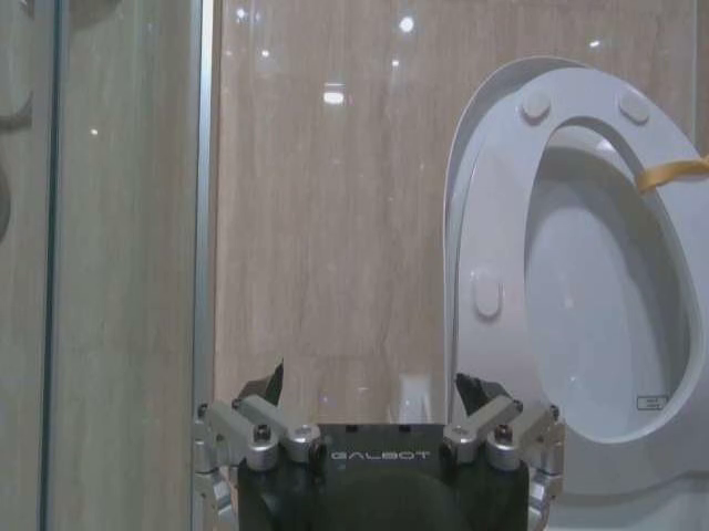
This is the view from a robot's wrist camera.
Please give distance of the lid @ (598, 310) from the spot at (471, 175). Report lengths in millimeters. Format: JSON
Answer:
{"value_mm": 237}
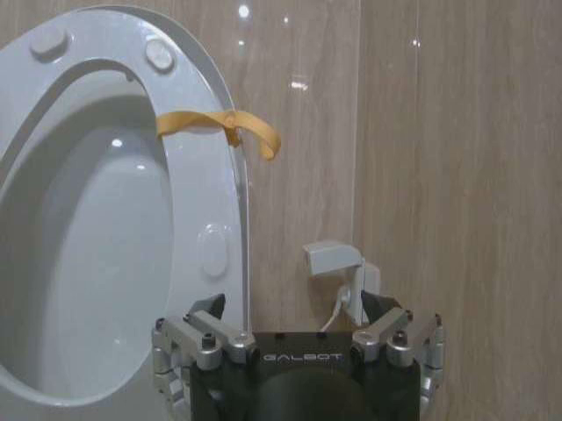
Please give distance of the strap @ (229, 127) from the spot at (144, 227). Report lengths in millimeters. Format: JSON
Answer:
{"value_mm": 162}
